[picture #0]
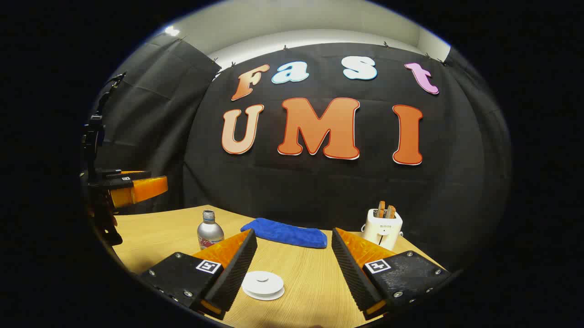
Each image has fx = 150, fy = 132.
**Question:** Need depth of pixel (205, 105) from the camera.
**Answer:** ~0.924 meters

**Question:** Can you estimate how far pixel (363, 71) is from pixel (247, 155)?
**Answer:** ~0.782 meters

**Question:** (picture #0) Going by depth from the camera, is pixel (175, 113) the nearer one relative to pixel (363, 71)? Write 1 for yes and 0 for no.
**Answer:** 0

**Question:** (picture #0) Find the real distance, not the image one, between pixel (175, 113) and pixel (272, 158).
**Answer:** ~0.856 meters

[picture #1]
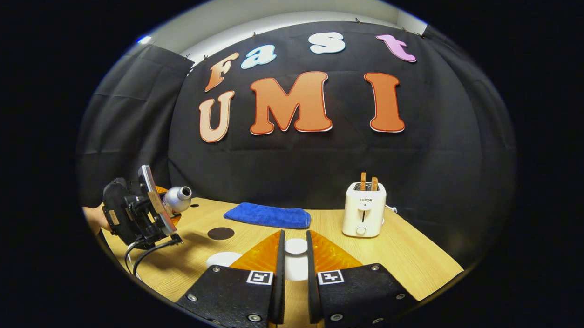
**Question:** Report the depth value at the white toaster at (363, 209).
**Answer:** ~0.315 meters

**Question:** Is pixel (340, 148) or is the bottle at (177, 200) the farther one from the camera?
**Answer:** Pixel (340, 148)

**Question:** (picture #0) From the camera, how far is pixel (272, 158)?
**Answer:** ~0.661 meters

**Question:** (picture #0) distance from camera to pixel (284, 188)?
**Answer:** ~0.634 meters

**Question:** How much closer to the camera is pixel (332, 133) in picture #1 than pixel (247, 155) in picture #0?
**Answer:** 0.197 meters

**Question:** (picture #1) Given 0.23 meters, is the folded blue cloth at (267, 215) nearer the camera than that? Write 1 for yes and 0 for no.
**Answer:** 0

